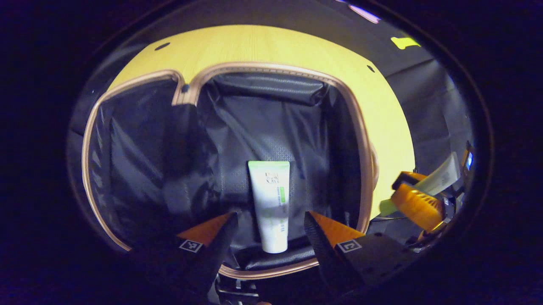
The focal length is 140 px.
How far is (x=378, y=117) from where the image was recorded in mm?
322

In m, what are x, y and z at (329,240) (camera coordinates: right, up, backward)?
(0.044, -0.073, -0.075)

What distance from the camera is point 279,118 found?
20.2cm

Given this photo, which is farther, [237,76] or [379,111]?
[379,111]

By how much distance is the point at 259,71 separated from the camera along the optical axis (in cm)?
14.3

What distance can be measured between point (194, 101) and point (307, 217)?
0.622 ft

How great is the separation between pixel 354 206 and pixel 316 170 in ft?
0.303

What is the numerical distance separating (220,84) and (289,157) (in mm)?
154

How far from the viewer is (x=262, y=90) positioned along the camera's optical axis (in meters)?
0.174

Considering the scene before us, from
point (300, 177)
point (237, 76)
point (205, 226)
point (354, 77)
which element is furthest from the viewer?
point (354, 77)

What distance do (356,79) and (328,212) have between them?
1.509 ft

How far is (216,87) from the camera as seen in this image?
149mm

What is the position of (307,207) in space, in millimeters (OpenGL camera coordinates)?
(60, -100, -206)

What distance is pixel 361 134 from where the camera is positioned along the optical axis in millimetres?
155

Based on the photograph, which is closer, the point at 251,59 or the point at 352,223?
the point at 352,223

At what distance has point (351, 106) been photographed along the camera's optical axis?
0.533ft

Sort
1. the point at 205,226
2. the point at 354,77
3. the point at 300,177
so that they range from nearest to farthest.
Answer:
the point at 205,226 → the point at 300,177 → the point at 354,77

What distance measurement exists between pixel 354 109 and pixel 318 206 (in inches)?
7.41

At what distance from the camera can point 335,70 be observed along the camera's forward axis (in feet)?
0.950

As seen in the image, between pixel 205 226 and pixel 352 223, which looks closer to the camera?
pixel 205 226

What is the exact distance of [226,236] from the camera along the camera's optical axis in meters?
0.097

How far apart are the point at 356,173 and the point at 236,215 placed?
0.171 m

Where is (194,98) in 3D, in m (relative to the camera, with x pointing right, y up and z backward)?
(-0.085, 0.072, -0.121)
